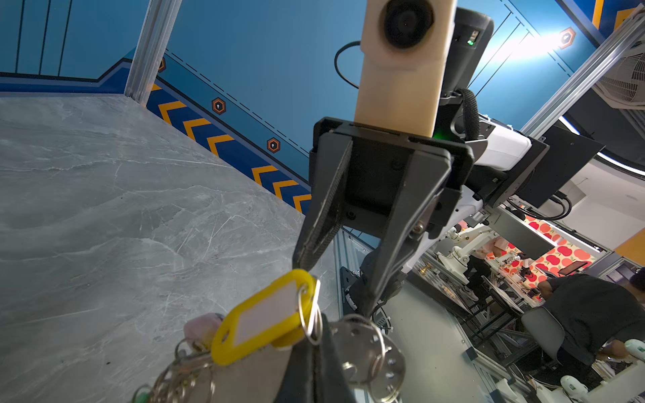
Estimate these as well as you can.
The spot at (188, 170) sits 21.1 in from the camera.
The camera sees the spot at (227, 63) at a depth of 25.8 in.
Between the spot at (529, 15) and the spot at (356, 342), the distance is 35.3 in.
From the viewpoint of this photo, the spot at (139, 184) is 16.3 in away.
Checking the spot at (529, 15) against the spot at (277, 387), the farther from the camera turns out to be the spot at (529, 15).
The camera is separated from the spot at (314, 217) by 4.3 in.
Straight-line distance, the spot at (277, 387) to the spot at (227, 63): 29.6 in.
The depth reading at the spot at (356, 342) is 3.9 in.
